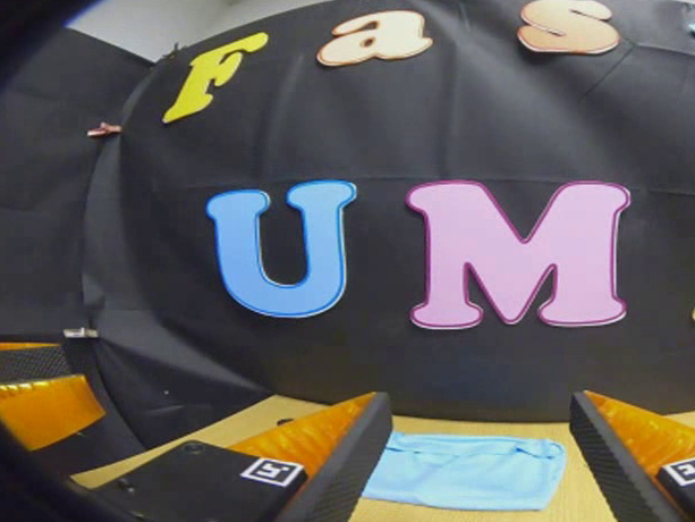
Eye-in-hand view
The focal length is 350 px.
depth from camera for the surface at [374, 217]
No need to be exact. About 57cm.
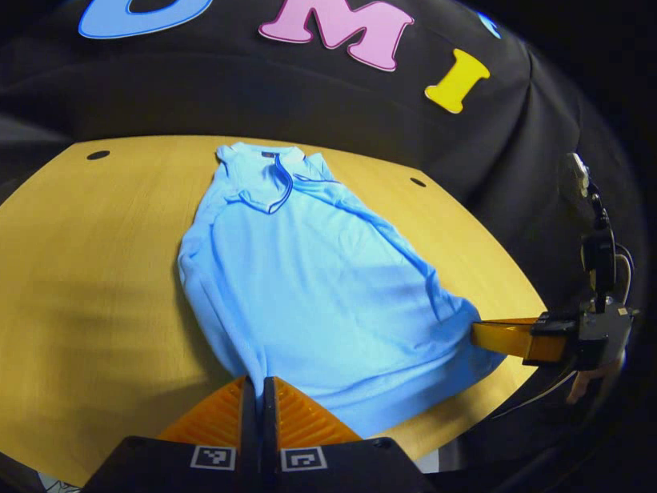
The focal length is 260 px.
depth from camera for the surface at [70, 178]
No need to be exact. About 27cm.
